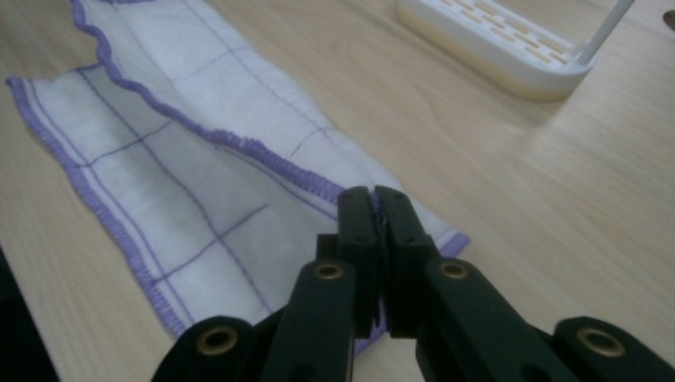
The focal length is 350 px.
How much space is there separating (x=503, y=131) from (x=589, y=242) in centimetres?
8.6

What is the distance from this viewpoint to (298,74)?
10.05 inches

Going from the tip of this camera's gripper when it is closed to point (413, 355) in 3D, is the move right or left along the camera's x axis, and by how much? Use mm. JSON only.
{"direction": "right", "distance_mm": 26}

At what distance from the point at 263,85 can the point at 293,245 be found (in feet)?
0.398

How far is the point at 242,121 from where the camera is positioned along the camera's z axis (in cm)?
21.6

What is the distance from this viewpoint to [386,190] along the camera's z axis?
0.355 ft

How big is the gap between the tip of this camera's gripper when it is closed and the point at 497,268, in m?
0.107

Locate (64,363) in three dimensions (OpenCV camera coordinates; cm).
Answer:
(-11.9, 7.6, 15.0)

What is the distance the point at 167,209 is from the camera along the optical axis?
0.627 feet

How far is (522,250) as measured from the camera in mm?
187

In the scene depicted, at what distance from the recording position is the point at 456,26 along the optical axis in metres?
0.260

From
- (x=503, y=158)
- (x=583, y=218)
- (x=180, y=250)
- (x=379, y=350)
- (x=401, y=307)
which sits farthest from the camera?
(x=503, y=158)

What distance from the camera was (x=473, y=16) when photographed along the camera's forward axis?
0.932ft

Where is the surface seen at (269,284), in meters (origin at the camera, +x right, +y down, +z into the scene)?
(-0.033, 0.045, 0.168)

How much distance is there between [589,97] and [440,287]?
0.269 metres

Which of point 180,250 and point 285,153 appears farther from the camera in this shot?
point 285,153

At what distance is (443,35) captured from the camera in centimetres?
27.1

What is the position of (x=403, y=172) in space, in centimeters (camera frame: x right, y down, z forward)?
(4.1, -1.1, 21.1)

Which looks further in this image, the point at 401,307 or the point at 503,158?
the point at 503,158

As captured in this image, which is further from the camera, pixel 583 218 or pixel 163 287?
pixel 583 218

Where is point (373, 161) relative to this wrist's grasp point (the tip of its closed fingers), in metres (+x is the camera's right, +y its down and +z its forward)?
(0.013, -0.024, 0.100)

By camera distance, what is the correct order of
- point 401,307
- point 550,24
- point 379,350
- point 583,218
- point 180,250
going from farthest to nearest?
1. point 550,24
2. point 583,218
3. point 180,250
4. point 379,350
5. point 401,307

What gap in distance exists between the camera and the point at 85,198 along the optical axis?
0.194 metres

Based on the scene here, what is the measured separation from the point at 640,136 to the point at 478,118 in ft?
0.366

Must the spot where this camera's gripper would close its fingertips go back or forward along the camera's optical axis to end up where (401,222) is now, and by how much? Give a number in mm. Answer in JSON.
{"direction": "back", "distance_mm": 27}

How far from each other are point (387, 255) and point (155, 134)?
0.628 ft

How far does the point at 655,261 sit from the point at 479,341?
20.3cm
